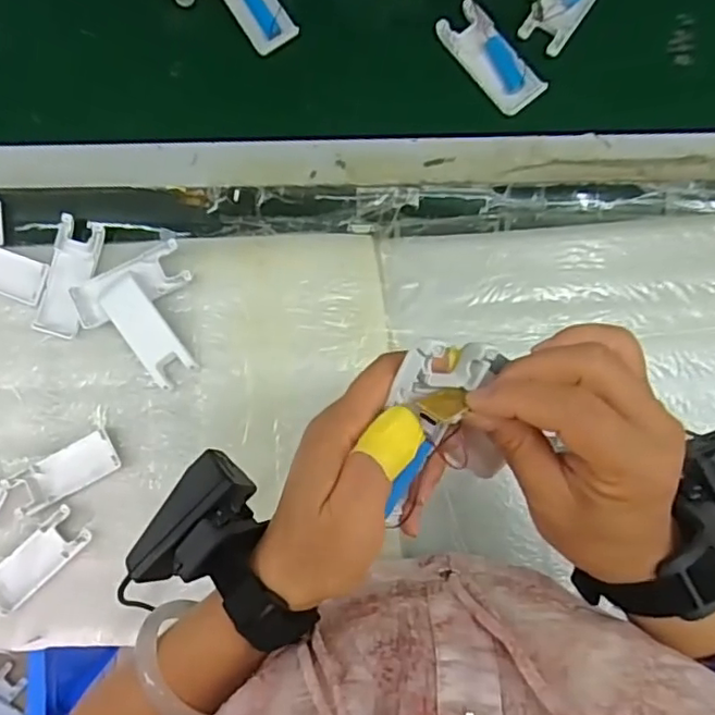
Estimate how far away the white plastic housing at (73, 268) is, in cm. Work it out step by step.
Edges: (91, 223), (61, 338)
Real size ~ 10.5 cm
Size in pixels = sqrt((91 - 61)**2 + (338 - 223)**2) = 119 px
Focal length ~ 630 px
Distance from the camera = focal length * real size / size in pixels = 630 * 10.5 / 119 = 55.6 cm
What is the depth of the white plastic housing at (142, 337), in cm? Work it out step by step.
Edges: (104, 293), (172, 384)
Real size ~ 9.9 cm
Size in pixels = sqrt((172 - 104)**2 + (384 - 293)**2) = 114 px
Distance from the camera = focal length * real size / size in pixels = 630 * 9.9 / 114 = 54.7 cm
